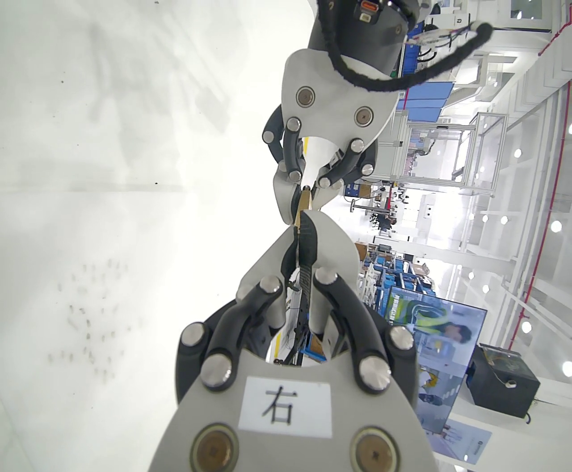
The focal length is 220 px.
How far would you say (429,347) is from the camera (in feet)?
6.551

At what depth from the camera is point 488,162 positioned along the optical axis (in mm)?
2707

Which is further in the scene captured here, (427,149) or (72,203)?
(427,149)

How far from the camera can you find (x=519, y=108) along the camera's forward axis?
4.642m

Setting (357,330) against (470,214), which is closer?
(357,330)

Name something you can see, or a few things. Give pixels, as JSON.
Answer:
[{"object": "thin key", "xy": [304, 204]}]

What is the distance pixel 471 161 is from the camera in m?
2.660

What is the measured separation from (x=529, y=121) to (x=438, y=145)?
395.0 centimetres

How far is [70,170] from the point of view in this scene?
165 millimetres

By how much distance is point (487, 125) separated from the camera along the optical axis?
8.609 feet

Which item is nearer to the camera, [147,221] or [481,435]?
[147,221]

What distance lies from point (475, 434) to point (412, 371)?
4669 mm

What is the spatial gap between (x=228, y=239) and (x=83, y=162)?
21.6 cm

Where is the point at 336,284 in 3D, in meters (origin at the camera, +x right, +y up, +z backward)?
(0.017, -0.022, -0.080)

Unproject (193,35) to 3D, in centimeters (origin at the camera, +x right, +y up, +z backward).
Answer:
(-11.6, 22.0, -23.4)

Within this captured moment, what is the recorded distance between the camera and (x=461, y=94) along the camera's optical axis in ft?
17.909

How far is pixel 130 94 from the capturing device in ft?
0.633

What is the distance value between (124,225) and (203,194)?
0.108 m
